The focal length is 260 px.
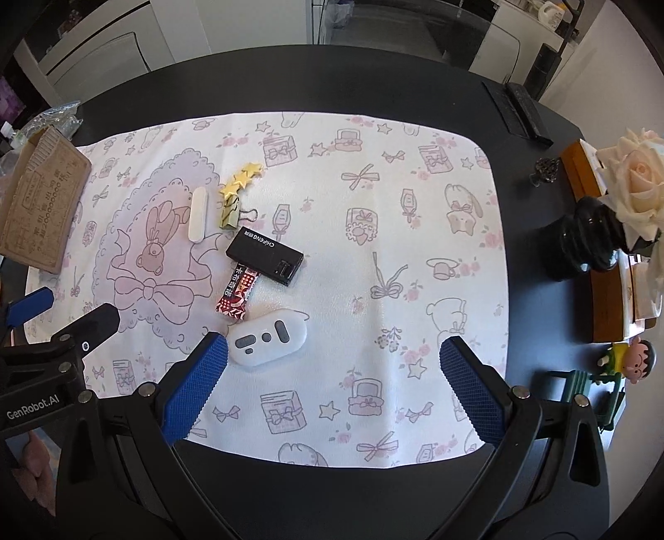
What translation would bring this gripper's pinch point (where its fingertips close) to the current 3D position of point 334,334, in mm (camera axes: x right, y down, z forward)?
(1, 27, 94)

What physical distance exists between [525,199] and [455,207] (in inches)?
5.13

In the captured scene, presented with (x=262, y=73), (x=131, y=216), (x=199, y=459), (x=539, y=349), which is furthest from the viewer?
(x=262, y=73)

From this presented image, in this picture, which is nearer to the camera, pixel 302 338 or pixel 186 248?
pixel 302 338

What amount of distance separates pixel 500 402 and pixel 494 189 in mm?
291

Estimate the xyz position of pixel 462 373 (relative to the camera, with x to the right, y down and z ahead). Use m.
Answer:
(0.055, 0.046, 0.091)

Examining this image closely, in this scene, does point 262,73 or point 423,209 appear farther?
point 262,73

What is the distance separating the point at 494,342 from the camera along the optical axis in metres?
0.224

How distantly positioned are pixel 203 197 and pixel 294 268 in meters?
0.130

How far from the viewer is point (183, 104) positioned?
29.5 centimetres

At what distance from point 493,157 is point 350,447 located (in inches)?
15.51

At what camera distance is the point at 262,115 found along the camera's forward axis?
11.21 inches

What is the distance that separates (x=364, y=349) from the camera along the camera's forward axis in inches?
8.69

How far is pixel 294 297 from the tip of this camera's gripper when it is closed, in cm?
10.8

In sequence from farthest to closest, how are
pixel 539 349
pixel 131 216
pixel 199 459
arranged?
1. pixel 131 216
2. pixel 539 349
3. pixel 199 459

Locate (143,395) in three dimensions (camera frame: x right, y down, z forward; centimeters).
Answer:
(-6.7, 4.6, 6.3)

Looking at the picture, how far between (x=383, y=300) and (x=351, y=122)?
216 mm

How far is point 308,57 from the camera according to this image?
32.4cm

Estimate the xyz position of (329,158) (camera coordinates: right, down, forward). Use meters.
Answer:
(-0.003, -0.116, 0.268)

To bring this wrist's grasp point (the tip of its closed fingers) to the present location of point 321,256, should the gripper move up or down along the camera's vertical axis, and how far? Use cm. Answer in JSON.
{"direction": "up", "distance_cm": 4.3}

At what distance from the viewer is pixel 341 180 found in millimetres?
262

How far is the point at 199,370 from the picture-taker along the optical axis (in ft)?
0.287

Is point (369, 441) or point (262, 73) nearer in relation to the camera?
point (369, 441)

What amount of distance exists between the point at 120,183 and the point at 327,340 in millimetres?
353

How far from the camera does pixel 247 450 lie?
19.1 cm

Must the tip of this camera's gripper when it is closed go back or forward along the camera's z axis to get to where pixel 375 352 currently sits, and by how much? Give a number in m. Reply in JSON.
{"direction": "forward", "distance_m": 0.091}

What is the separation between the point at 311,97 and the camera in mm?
295
